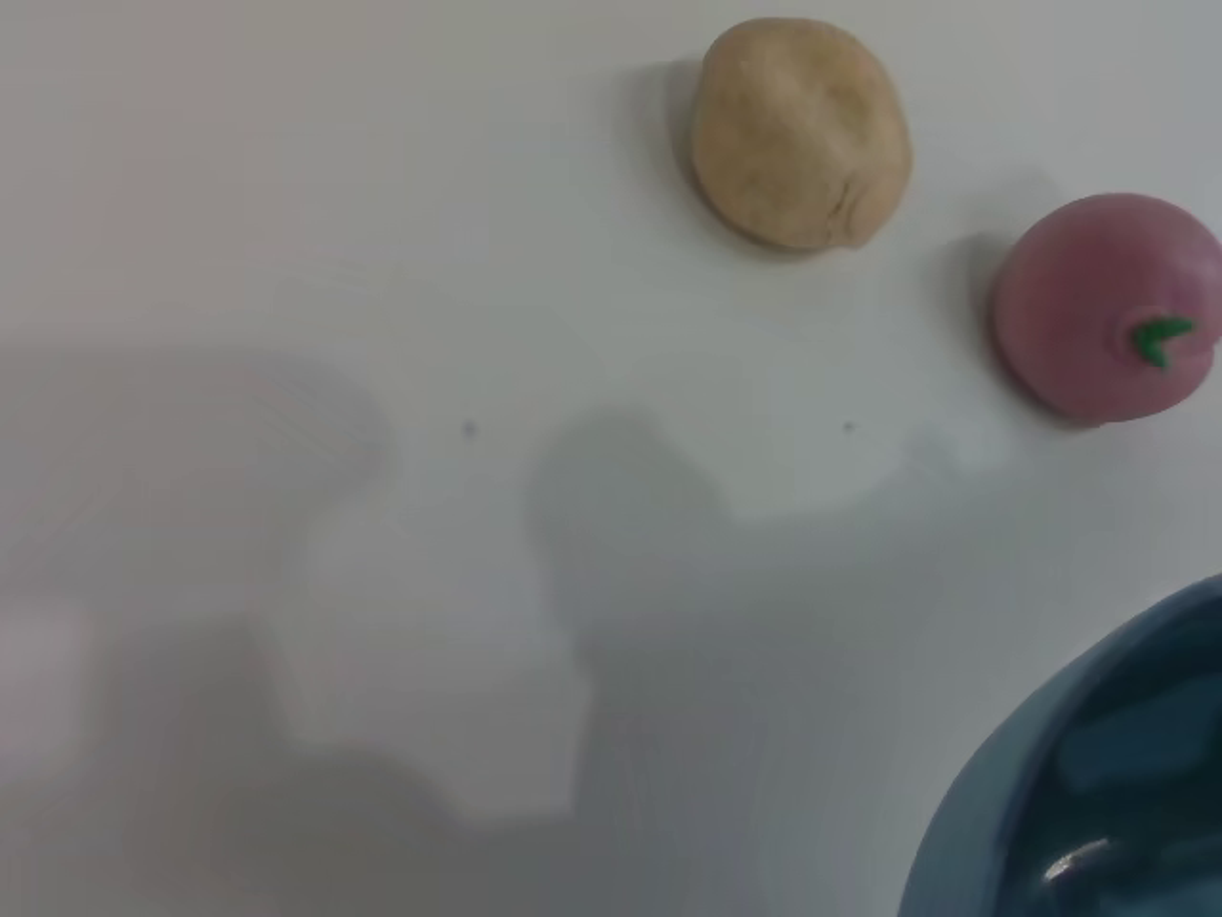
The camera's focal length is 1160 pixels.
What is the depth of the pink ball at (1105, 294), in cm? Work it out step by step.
Real span ~ 6.5 cm
Edge pixels: (1105, 195), (1105, 423)
Span in the image = 423 - 195 = 228 px
Distance from the camera = focal length * real span / span in the image = 1160 * 6.5 / 228 = 33.1 cm
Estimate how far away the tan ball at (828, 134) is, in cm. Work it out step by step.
Real span ~ 5.8 cm
Edge pixels: (688, 134), (907, 134)
Span in the image = 907 - 688 = 219 px
Distance from the camera = focal length * real span / span in the image = 1160 * 5.8 / 219 = 30.7 cm
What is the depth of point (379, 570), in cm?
25.2
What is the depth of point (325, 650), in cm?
24.1
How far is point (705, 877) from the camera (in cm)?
25.5
